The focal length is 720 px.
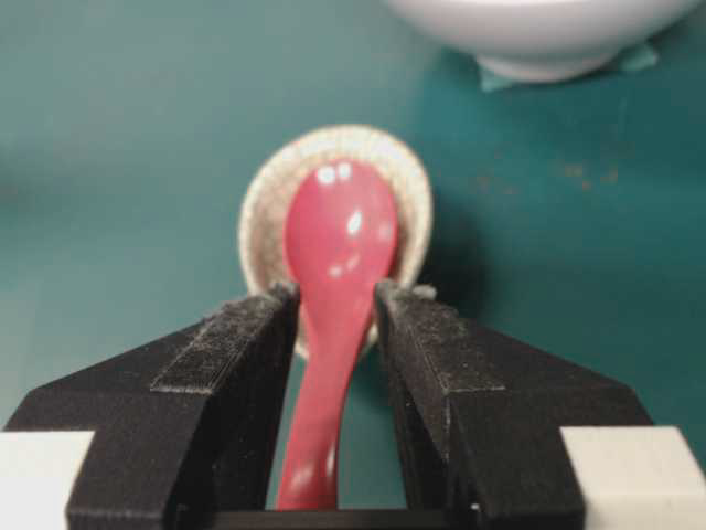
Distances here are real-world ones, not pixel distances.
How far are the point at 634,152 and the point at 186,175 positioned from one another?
173 millimetres

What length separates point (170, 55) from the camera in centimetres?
34.0

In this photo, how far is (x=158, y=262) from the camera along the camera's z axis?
269mm

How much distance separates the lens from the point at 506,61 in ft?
0.830

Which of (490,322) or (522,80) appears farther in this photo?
(522,80)

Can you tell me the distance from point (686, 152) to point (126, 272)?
208 millimetres

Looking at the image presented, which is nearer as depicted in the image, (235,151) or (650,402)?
(650,402)

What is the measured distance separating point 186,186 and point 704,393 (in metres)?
0.200

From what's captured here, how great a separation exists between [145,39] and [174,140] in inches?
3.10

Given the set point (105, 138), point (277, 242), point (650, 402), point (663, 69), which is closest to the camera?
point (650, 402)

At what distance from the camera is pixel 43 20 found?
379 mm

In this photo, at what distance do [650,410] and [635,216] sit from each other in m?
0.070

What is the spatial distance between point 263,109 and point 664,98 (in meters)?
0.160

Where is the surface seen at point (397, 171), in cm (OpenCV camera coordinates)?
(1.6, -3.4, 23.7)

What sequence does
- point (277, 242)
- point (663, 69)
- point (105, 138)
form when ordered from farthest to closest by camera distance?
point (105, 138) > point (663, 69) > point (277, 242)

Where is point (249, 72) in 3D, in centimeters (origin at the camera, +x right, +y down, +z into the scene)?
(-4.4, -9.2, 32.2)

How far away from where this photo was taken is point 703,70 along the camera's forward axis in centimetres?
27.3

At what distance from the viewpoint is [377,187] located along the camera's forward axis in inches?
9.23

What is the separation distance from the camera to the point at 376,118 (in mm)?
291

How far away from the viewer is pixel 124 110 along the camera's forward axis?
32.4 cm

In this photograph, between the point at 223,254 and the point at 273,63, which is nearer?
the point at 223,254

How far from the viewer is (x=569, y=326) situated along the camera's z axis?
0.735 feet

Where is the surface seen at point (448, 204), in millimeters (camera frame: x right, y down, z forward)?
(36, -26, 259)
